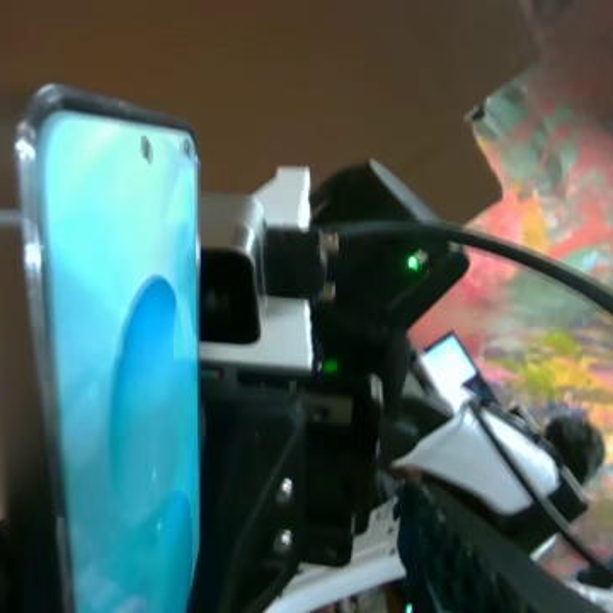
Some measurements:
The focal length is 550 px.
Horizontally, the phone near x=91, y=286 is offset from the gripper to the left.
